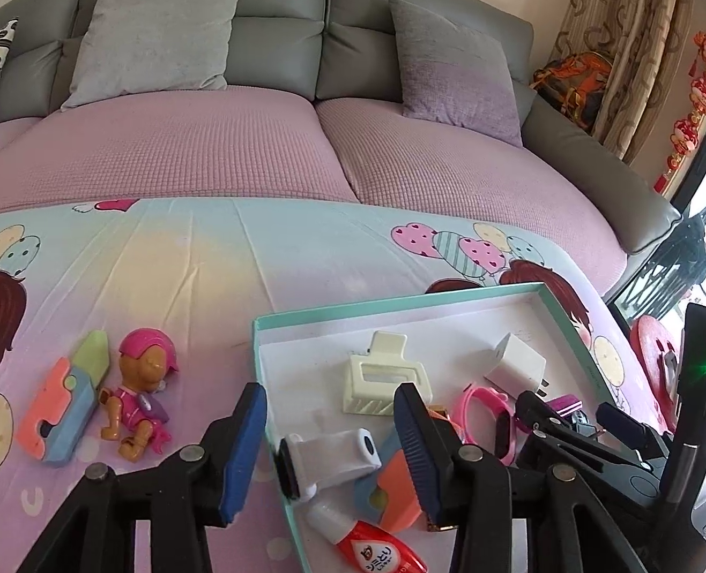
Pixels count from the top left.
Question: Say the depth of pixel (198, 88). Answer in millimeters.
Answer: approximately 567 mm

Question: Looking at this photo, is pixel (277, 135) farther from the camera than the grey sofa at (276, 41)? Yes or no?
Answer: no

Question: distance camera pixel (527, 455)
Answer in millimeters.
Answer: approximately 129 mm

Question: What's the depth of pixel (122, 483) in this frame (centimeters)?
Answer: approximately 5.5 cm

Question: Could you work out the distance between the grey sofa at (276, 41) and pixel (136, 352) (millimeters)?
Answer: approximately 851 mm

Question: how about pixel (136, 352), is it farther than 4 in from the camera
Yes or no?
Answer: yes

